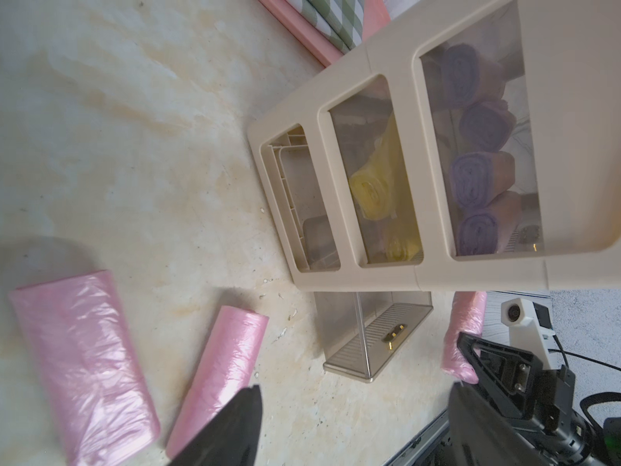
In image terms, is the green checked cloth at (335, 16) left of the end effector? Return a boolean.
true
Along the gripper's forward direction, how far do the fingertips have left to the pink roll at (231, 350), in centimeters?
approx. 7.8 cm
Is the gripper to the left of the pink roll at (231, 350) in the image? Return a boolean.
false
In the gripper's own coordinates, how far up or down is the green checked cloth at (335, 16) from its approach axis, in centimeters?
18.4 cm up
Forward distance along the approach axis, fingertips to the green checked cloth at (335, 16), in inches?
approx. 14.4 in
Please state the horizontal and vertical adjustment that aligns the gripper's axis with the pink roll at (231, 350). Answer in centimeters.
8.6 cm left / 6.4 cm down
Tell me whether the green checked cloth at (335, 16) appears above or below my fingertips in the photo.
above
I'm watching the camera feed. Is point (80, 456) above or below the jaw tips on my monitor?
below
